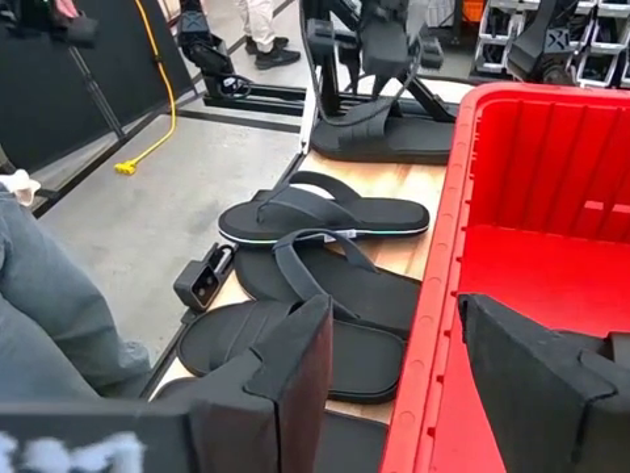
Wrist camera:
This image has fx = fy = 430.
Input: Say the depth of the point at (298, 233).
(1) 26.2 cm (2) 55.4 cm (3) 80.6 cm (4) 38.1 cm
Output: 2
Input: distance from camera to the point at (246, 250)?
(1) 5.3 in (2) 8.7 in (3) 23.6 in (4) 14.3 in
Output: 3
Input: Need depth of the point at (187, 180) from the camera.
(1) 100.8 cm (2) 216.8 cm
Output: 2
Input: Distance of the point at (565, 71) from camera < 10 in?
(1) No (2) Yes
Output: 1
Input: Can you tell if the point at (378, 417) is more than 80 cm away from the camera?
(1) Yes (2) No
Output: 2
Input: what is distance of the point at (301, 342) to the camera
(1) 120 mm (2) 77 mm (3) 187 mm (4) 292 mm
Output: 2
